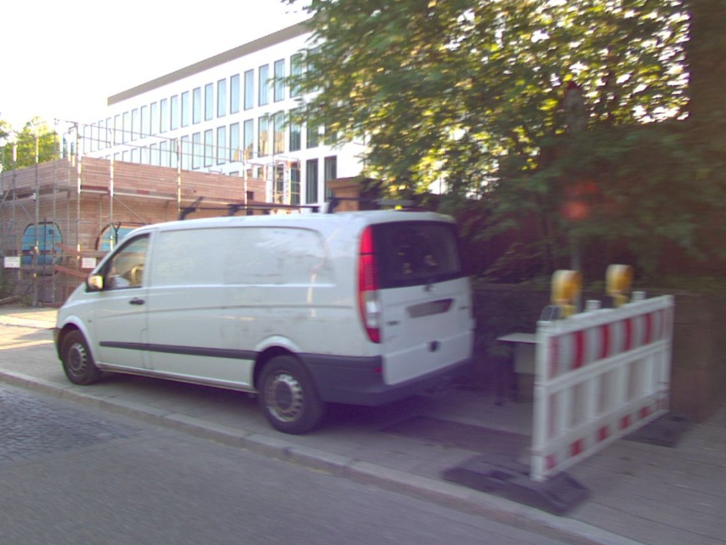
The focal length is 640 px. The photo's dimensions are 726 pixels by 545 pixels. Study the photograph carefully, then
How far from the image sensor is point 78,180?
19.2 m

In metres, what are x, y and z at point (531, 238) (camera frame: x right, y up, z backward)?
(2.56, 0.52, -10.06)

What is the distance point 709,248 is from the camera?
5.76 metres

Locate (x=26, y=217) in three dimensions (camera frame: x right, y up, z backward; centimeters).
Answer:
(-1209, 192, -2221)

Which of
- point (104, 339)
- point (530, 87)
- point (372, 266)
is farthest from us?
point (104, 339)

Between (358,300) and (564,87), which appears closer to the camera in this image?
(358,300)

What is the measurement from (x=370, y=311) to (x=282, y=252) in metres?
1.01

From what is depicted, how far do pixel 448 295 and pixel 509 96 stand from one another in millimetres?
1834

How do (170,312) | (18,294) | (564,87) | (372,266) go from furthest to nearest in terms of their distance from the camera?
(18,294)
(170,312)
(564,87)
(372,266)

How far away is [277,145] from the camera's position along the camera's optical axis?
47632 millimetres

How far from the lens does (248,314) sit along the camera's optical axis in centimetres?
558

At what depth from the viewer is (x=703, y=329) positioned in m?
5.75

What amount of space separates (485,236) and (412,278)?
1.05 m

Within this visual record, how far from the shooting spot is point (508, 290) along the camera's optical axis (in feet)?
22.8

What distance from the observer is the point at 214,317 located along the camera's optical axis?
585 cm

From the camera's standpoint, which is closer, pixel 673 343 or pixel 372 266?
pixel 372 266

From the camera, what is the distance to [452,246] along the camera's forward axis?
243 inches

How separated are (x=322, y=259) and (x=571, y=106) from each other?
8.67 ft

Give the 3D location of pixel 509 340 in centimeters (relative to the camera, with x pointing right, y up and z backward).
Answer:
(149, -68, -678)

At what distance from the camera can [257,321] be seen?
5.51 metres

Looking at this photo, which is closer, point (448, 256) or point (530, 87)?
point (530, 87)

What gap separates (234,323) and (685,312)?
3840 mm

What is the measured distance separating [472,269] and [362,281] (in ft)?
5.70
